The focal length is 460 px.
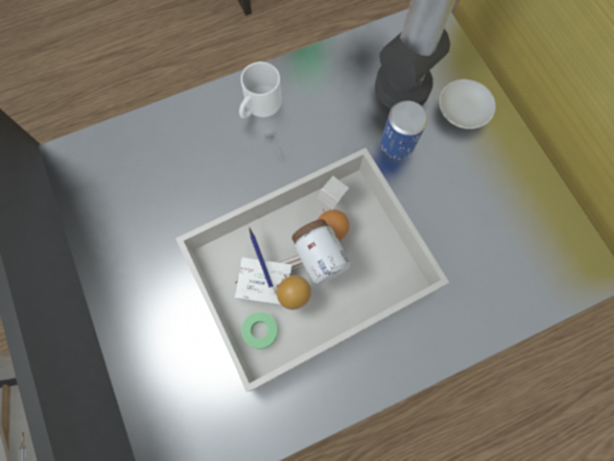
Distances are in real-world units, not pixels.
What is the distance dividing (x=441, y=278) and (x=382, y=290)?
4.71 inches

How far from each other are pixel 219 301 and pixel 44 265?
0.302 metres

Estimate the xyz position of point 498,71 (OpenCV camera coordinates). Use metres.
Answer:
(0.475, -0.394, 1.151)

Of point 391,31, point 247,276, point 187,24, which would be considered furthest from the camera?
point 187,24

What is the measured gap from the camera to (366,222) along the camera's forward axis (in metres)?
0.934

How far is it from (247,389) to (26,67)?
6.662 ft

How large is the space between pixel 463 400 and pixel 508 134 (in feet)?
3.546

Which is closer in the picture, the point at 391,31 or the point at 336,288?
the point at 336,288

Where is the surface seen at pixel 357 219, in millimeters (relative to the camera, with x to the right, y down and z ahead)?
(102, -22, 936)

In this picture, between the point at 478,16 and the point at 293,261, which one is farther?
the point at 478,16

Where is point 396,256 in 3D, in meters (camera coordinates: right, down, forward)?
(0.177, 0.052, 0.913)

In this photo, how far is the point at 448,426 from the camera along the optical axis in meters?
1.658

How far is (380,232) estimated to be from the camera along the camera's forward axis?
92.8 centimetres

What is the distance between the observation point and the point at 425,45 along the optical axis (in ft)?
2.772

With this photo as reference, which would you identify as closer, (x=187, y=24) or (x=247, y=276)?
(x=247, y=276)

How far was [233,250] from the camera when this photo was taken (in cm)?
91.5

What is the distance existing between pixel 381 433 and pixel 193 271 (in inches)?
45.17

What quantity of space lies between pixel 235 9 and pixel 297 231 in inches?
69.70

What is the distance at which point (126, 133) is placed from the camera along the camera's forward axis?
0.993 metres

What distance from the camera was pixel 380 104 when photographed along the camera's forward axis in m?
1.020

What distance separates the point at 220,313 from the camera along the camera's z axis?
858mm

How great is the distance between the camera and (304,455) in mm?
1626

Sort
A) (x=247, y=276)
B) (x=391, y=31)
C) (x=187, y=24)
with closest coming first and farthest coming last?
(x=247, y=276) → (x=391, y=31) → (x=187, y=24)
